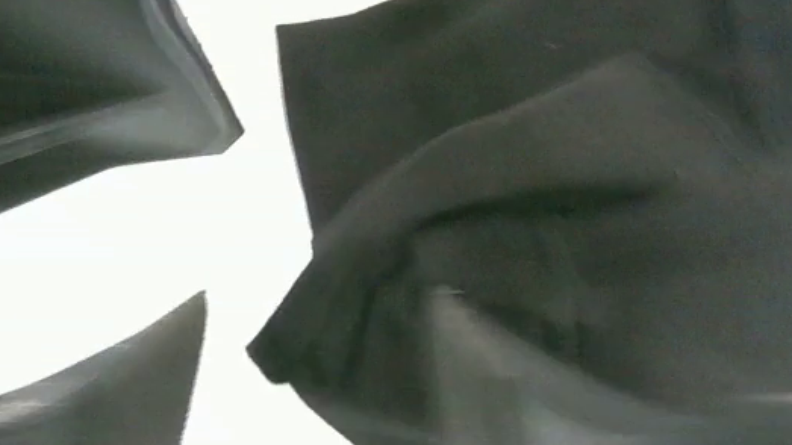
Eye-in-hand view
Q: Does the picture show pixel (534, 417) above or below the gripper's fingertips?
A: below
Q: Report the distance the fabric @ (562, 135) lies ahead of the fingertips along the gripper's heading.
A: 7.0 cm
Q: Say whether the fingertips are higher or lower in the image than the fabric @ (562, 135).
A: lower
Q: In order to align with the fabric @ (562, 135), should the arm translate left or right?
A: right
